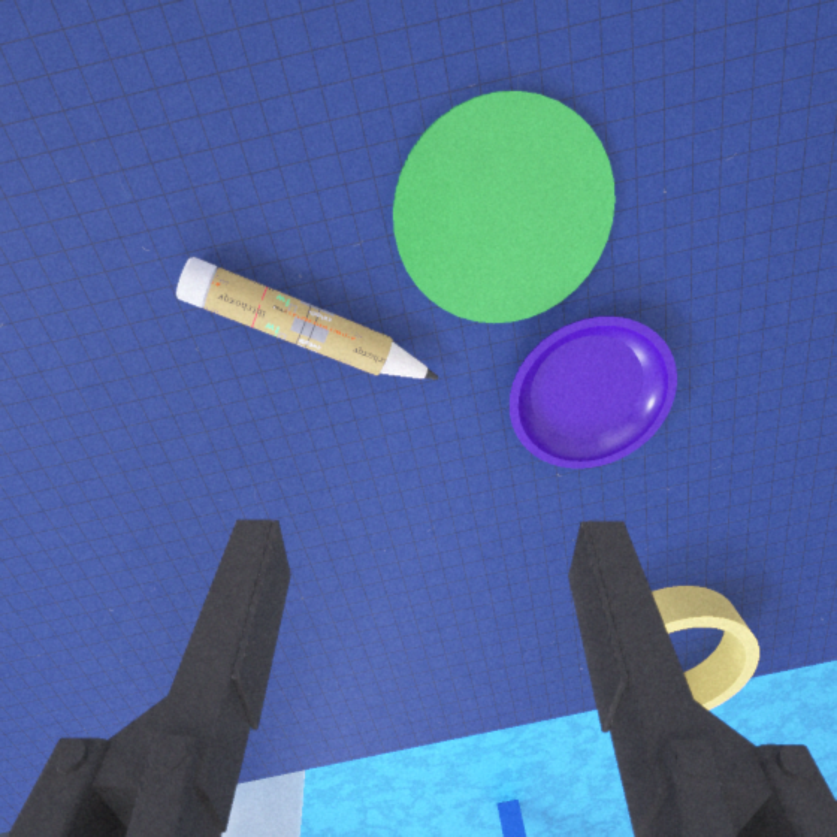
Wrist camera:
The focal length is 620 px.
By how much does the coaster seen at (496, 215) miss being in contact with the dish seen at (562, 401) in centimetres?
1.0
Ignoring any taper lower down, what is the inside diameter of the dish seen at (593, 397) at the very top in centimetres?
7.0
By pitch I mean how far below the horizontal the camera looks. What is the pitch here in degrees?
61
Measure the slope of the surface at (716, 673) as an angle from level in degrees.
90
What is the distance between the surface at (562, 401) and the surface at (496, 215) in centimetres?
9.4
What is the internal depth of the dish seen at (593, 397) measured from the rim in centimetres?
0.9
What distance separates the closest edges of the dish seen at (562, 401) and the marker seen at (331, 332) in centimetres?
3.4
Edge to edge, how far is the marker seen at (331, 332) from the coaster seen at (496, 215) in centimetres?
2.3
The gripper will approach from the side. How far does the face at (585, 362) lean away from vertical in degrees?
90
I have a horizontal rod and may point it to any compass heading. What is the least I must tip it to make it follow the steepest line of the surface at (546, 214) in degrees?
0
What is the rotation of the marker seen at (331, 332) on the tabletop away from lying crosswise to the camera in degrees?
25
